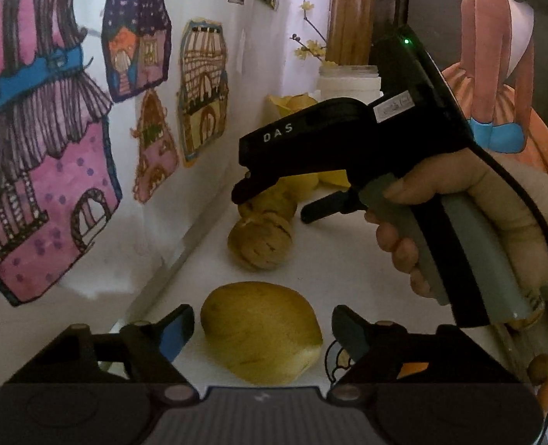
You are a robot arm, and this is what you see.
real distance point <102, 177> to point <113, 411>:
97 millimeters.
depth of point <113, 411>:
44 millimeters.
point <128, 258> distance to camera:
133 millimeters.
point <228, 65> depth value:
217 millimeters.
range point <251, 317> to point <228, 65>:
202 millimeters.
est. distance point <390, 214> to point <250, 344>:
109 millimeters.
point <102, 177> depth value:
108 millimeters.
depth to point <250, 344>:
120 millimeters.
